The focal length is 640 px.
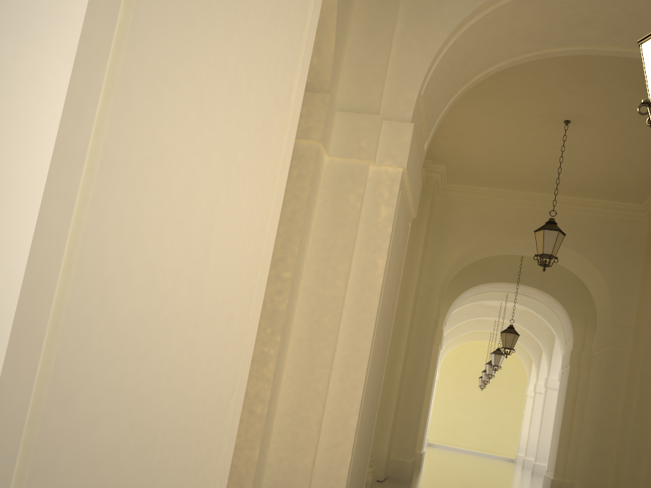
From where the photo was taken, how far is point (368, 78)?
20.1 feet

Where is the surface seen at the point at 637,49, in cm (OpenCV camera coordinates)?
(331, -204, 715)

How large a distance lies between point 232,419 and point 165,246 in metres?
0.92

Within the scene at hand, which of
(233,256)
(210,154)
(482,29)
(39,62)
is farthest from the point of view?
(482,29)

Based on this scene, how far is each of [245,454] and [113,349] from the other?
12.7ft

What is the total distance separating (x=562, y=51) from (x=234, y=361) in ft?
20.7

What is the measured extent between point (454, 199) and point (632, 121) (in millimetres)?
4651

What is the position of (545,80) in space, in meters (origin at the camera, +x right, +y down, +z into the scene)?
(3.25, -2.37, 9.87)

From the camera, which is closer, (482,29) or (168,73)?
(168,73)

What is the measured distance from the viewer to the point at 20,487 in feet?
4.16

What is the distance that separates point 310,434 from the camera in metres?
5.35

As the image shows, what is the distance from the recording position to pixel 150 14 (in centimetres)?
159

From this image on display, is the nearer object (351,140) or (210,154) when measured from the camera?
(210,154)

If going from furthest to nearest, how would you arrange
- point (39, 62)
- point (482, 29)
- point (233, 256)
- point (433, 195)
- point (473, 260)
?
1. point (473, 260)
2. point (433, 195)
3. point (482, 29)
4. point (233, 256)
5. point (39, 62)

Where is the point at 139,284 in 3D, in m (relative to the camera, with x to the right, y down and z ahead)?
(-0.47, 0.10, 1.64)

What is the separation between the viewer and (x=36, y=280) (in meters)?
1.26

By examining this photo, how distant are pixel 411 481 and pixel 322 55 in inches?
408

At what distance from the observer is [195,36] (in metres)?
1.82

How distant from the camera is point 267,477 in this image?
5323 mm

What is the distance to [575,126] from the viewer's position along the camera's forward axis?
11.0m

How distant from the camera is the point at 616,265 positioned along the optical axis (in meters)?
13.5

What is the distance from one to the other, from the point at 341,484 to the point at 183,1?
14.6 feet

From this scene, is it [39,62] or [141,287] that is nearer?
[39,62]
